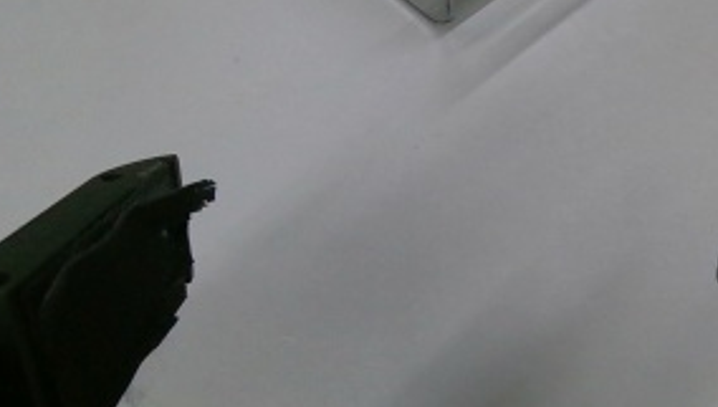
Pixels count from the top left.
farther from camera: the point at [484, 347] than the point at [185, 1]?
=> No
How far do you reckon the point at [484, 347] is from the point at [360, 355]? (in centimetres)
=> 3.4
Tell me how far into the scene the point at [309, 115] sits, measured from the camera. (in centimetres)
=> 19.2
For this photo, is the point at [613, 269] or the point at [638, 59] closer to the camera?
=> point at [613, 269]
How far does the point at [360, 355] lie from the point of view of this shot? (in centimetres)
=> 15.5
